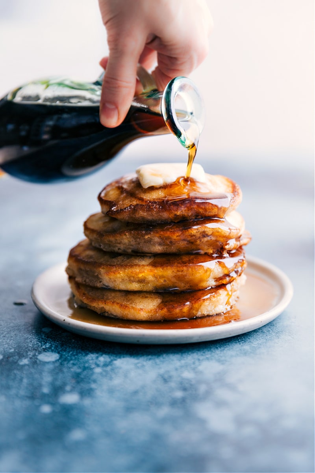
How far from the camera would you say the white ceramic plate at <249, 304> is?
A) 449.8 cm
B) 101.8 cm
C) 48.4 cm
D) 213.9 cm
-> C
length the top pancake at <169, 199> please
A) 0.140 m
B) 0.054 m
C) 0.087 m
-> C
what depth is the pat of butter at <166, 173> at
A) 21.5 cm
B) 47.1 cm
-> B
